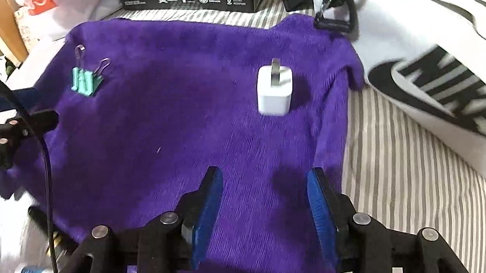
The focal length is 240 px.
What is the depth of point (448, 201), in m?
0.152
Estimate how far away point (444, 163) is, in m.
0.171
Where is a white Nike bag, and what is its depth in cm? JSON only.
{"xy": [458, 16], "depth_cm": 11.0}
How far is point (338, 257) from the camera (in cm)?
6.1
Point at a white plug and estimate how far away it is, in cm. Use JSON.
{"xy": [274, 88], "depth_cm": 17.4}
